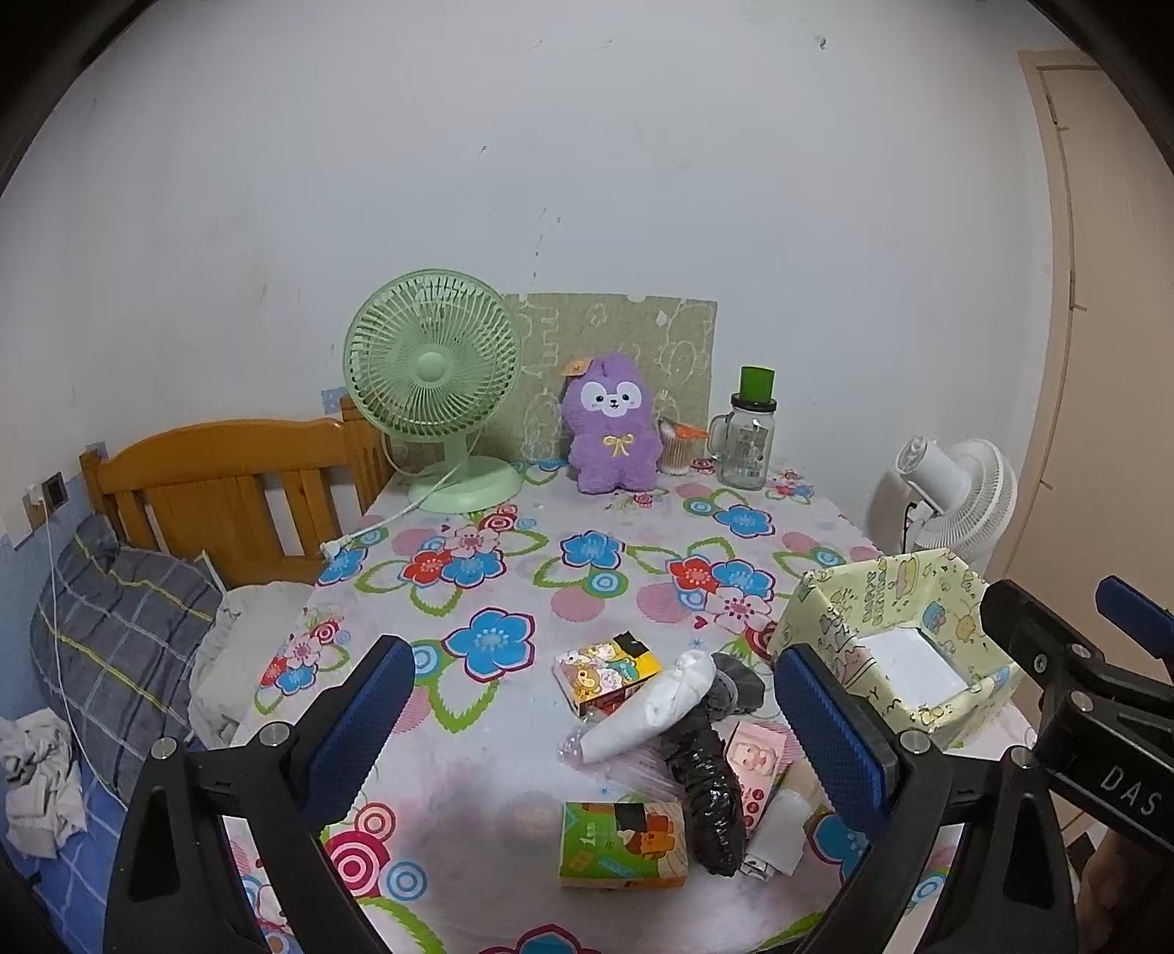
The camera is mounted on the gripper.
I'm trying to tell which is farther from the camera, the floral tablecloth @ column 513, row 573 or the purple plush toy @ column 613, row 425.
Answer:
the purple plush toy
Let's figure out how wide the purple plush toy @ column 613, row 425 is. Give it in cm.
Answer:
12.8 centimeters
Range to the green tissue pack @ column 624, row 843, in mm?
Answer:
204 millimeters
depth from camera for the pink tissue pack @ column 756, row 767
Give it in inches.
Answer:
10.3 inches
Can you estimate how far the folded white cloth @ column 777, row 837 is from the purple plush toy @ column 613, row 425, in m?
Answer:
0.547 meters
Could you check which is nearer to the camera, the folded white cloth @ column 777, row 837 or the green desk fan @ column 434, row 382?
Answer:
the folded white cloth
